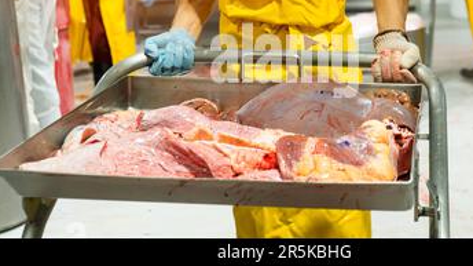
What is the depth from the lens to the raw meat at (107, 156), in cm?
163.1
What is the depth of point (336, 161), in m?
1.613
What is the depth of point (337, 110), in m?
1.920
